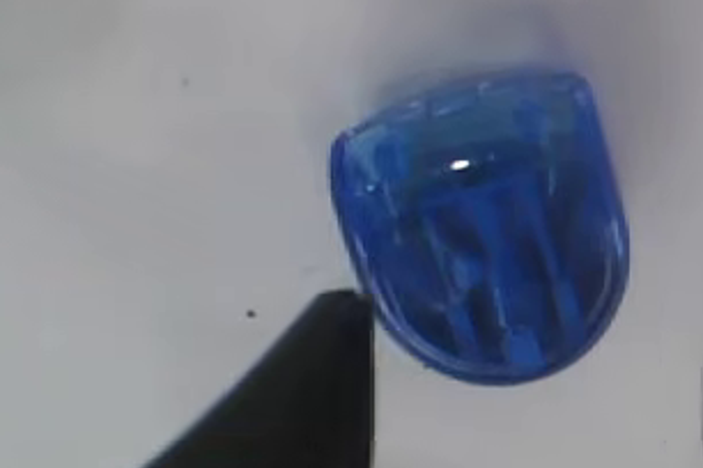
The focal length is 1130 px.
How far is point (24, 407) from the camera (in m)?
0.17
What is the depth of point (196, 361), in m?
0.17
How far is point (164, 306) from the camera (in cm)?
16.6
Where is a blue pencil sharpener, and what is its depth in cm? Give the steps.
Location: (479, 221)
Edges: (446, 81), (521, 381)
Size in pixels = sqrt((521 - 446)^2 + (381 - 81)^2) = 309 px
Actual size: about 4.1 cm
Depth = focal length * actual size / size in pixels = 1130 * 4.1 / 309 = 15.0 cm
